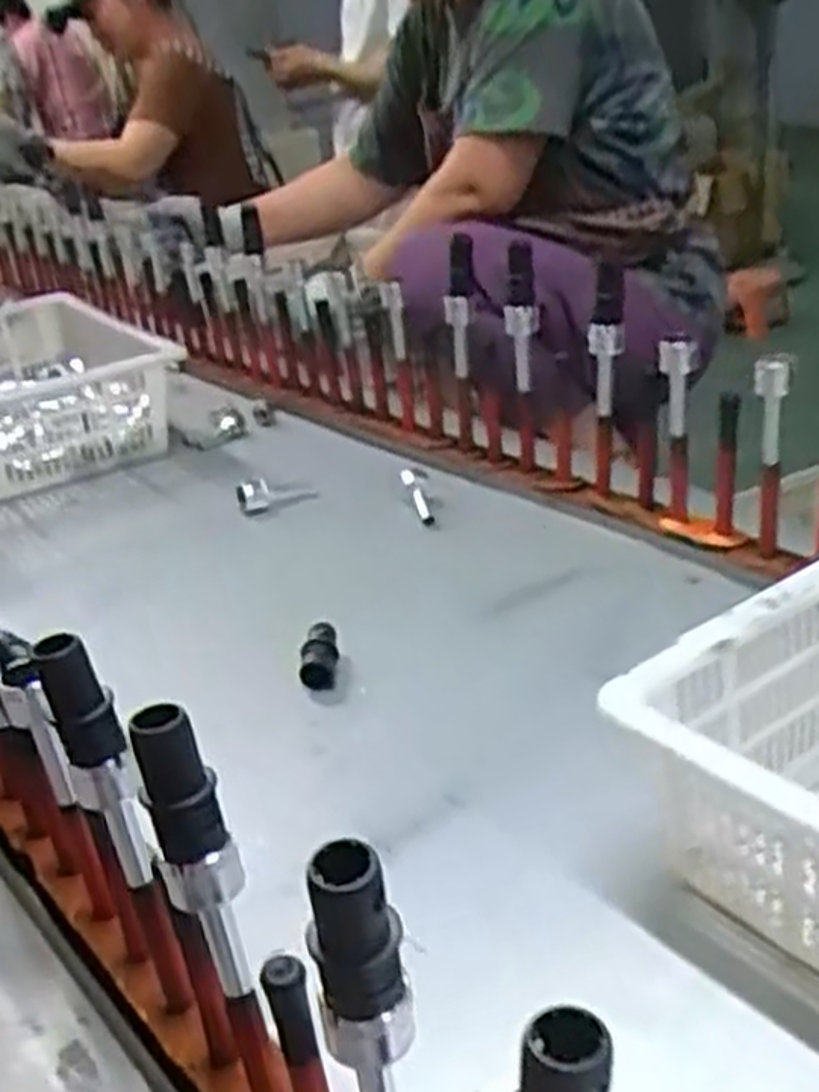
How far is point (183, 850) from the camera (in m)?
0.473
